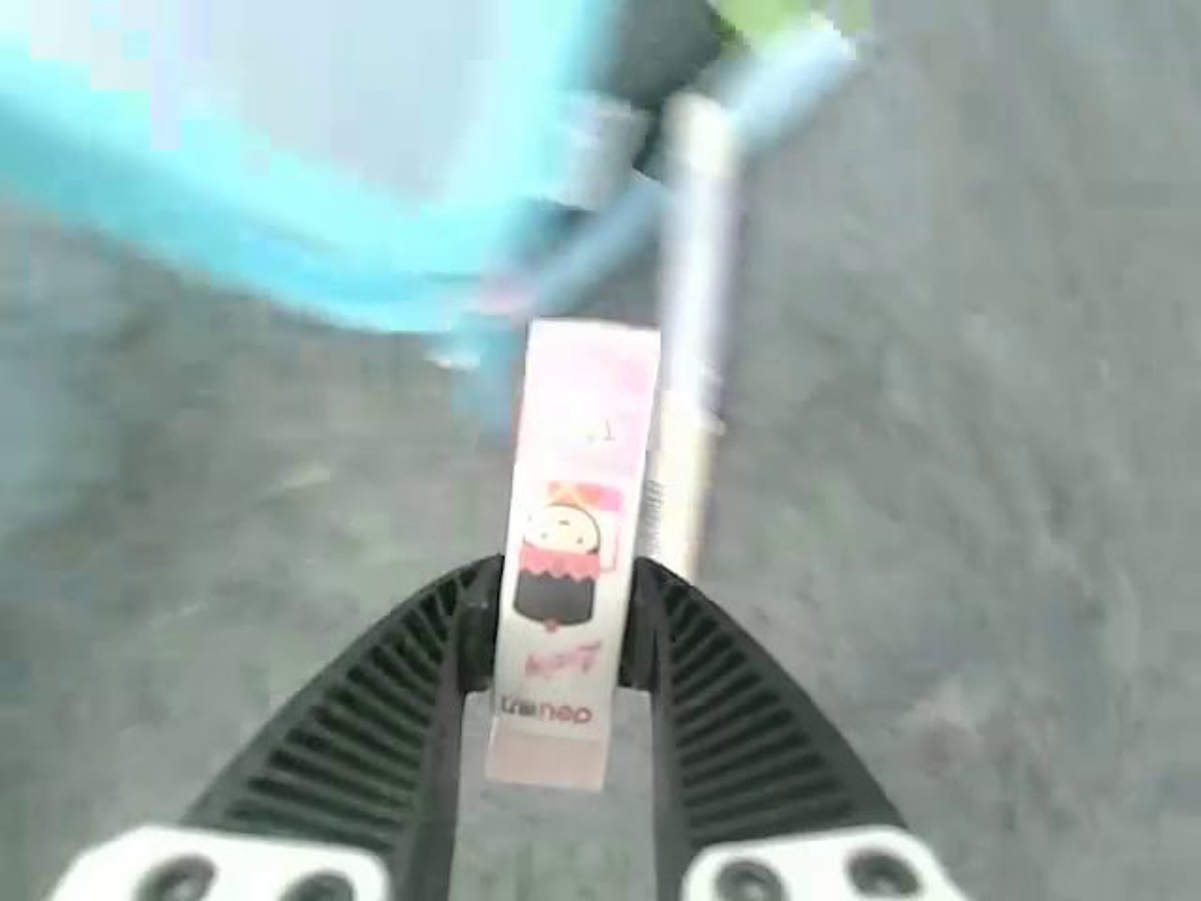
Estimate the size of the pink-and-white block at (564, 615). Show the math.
Actual span: about 6.7 cm
Edges: (546, 784), (596, 321)
Apparent span = sqrt((596 - 546)^2 + (784 - 321)^2) = 466 px
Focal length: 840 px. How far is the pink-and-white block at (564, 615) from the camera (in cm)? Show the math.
Depth = focal length * actual span / apparent span = 840 * 6.7 / 466 = 12.1 cm
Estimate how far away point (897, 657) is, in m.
0.25
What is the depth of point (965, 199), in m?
0.24
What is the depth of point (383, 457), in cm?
23.6
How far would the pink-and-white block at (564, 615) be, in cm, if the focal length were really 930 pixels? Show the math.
Depth = focal length * actual span / apparent span = 930 * 6.7 / 466 = 13.4 cm
